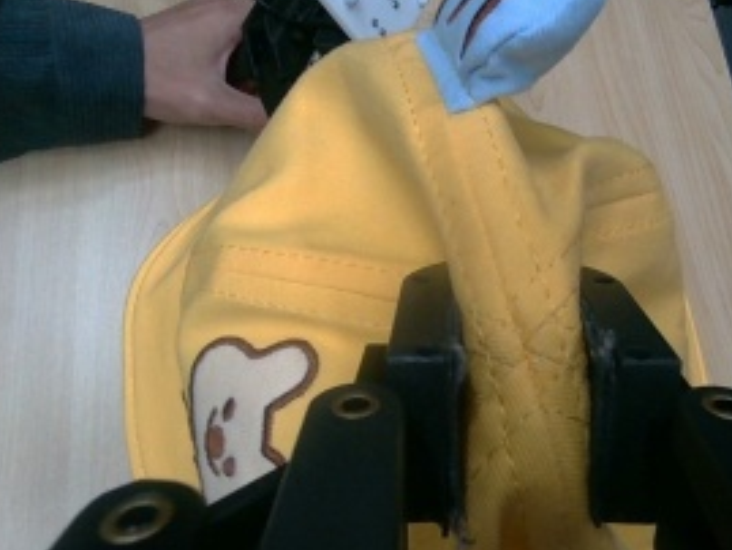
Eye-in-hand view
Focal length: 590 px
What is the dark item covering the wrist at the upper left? A sleeve.
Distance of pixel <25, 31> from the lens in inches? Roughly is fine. 14 inches
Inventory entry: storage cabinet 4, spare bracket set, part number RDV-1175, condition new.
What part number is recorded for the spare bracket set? The recorded part number is RDV-1175.
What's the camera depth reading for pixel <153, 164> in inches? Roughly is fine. 16 inches
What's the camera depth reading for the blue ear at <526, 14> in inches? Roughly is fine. 3 inches
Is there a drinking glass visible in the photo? No, there is not.
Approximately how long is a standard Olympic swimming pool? A standard Olympic swimming pool is 50 metres long.
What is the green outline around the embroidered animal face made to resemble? The outline around the embroidered animal face is brown, not green.
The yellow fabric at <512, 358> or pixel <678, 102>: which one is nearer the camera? The yellow fabric at <512, 358>
